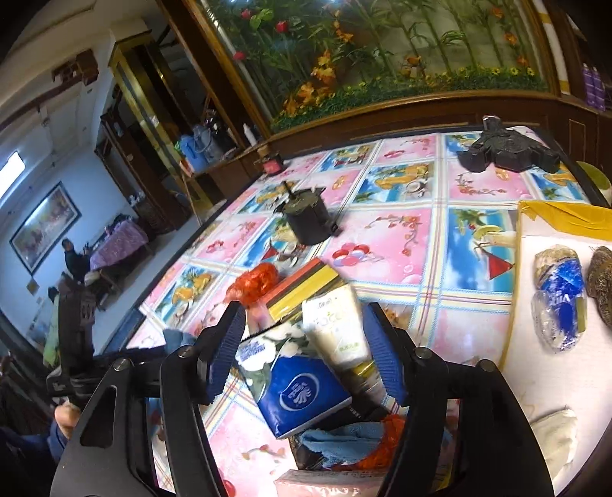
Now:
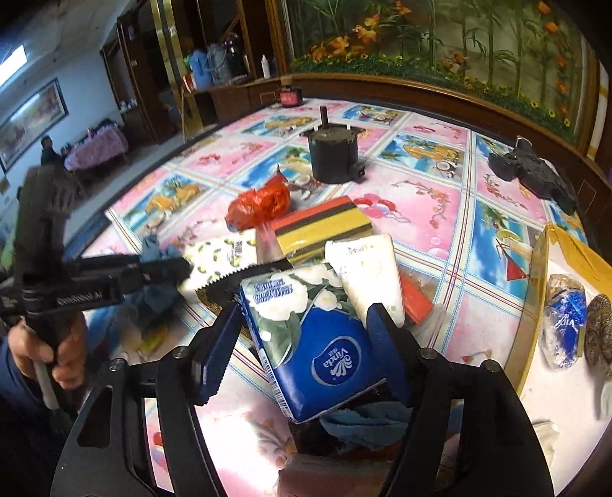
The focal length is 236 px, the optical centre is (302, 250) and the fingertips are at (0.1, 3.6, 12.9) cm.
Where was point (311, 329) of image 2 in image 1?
[278, 372]
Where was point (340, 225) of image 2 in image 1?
[315, 285]
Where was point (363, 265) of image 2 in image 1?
[330, 314]
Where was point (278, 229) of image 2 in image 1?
[268, 302]
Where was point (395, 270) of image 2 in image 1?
[356, 312]
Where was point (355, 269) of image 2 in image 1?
[324, 319]
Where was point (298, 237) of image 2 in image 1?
[284, 305]
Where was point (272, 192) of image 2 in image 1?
[258, 274]
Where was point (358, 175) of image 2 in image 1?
[332, 230]
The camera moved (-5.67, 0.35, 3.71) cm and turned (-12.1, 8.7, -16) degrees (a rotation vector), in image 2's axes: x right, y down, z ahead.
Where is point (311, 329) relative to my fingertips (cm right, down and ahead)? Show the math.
Same point in image 1: (278, 372)
Lens distortion: too large to triangulate
Estimated depth ≈ 10.1 cm
Right of the camera = (x − centre x) × depth / focal length = (311 − 302) × 10.1 / 236 = 0.4 cm
Down from the camera = (y − centre y) × depth / focal length = (329 − 250) × 10.1 / 236 = 3.4 cm
From the fingertips = (right, down, depth) − fingertips = (0.4, 3.4, 10.1) − (0.1, 3.6, 12.9) = (0.3, -0.2, -2.8) cm
Between the fingers? maybe
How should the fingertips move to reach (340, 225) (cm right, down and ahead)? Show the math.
Same point in image 1: (315, 285)
Lens distortion: small
With the camera's turn undone = (315, 285) rotated by (12.1, -8.7, 16) degrees = (276, 233)
Disparity in x = 276 − 340 = -64 px
Pixels from centre = 276 − 302 = -26 px
Depth = (focal length × move right − pixels from centre × move ahead) / disparity = (236 × (-5.67) − (-26) × 3.71) / (-64) = (-1338.12 − (-96.46)) / (-64) = -1241.66 / (-64) = 19.4 cm
Right of the camera = (x − centre x) × depth / focal length = (340 − 302) × 19.4 / 236 = 3.1 cm
Down from the camera = (y − centre y) × depth / focal length = (225 − 250) × 19.4 / 236 = -2.1 cm
From the fingertips = (right, down, depth) − fingertips = (3.1, -2.1, 19.4) − (0.1, 3.6, 12.9) = (3.0, -5.7, 6.5) cm
Between the fingers? no
